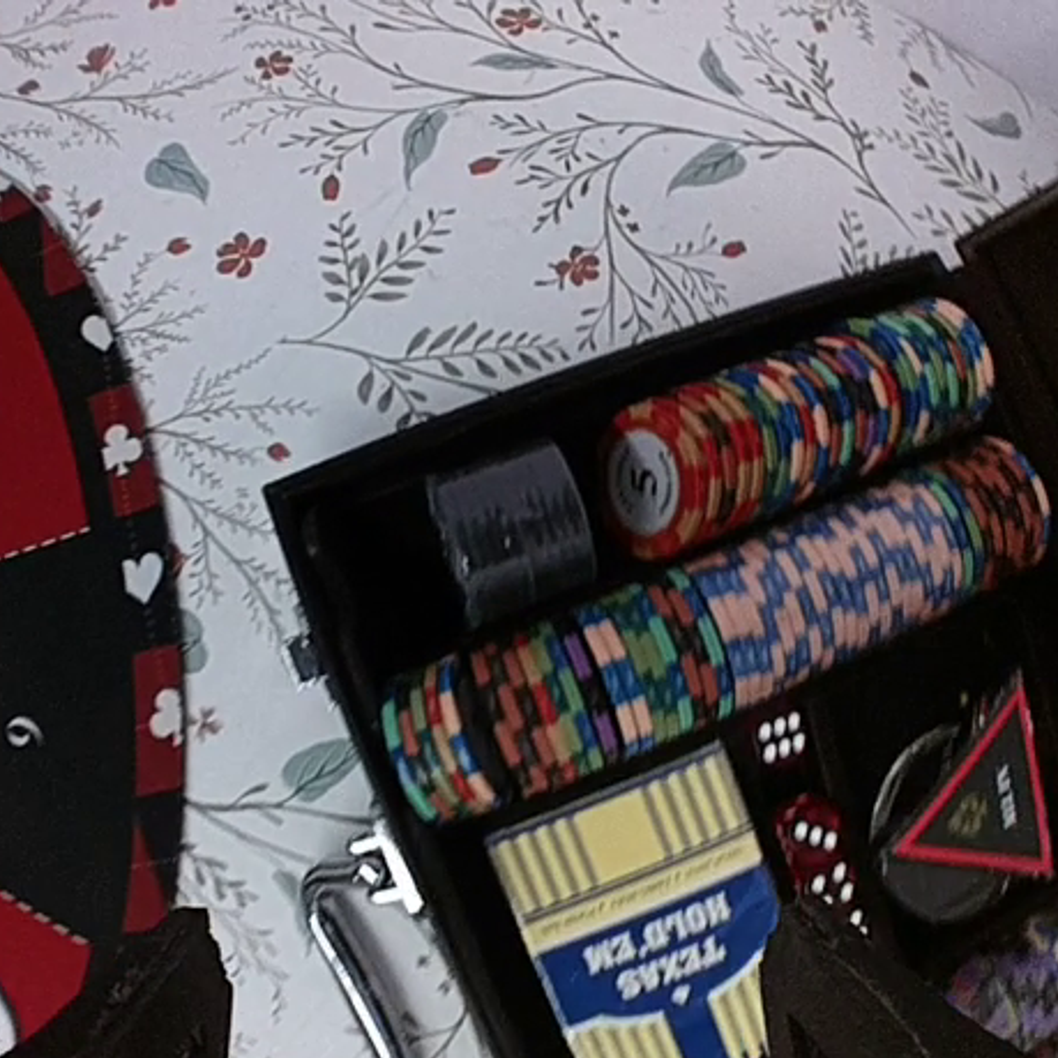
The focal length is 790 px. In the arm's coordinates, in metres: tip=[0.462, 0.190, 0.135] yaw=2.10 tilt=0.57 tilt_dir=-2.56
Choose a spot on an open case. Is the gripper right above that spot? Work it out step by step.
Open case: at (346, 519)
Spot straight below the gripper: (506, 808)
Gap right in the picture ≈ -0.039 m
Gap up in the picture ≈ 0.074 m
Picture right, in the arm's axes = (cos(yaw), sin(yaw)) = (cos(2.10), sin(2.10)) = (-0.505, 0.863)
Picture up, in the arm's axes = (-sin(yaw), cos(yaw)) = (-0.863, -0.505)
Move = gap right × picture right + gap up × picture up = -0.039 × (-0.505, 0.863) + 0.074 × (-0.863, -0.505) = (-0.044, -0.071) m
Target = tip + move = (0.462, 0.190) + (-0.044, -0.071) = (0.418, 0.119) m
Length of the move = √((-0.044)² + (-0.071)²) = 0.084 m
Lined up (within 0.02 m)? 0.084 ≥ 0.02, so no
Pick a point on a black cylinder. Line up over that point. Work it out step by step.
Black cylinder: at (515, 531)
Spot straight below the gripper: (506, 808)
Gap right in the picture ≈ 0.004 m
Gap up in the picture ≈ 0.067 m
Picture right, in the arm's axes = (cos(yaw), sin(yaw)) = (cos(2.10), sin(2.10)) = (-0.505, 0.863)
Picture up, in the arm's axes = (-sin(yaw), cos(yaw)) = (-0.863, -0.505)
Move = gap right × picture right + gap up × picture up = 0.004 × (-0.505, 0.863) + 0.067 × (-0.863, -0.505) = (-0.060, -0.030) m
Target = tip + move = (0.462, 0.190) + (-0.060, -0.030) = (0.402, 0.160) m
Length of the move = √((-0.060)² + (-0.030)²) = 0.067 m
Lined up before moving (within 0.02 m)? 0.067 ≥ 0.02, so no
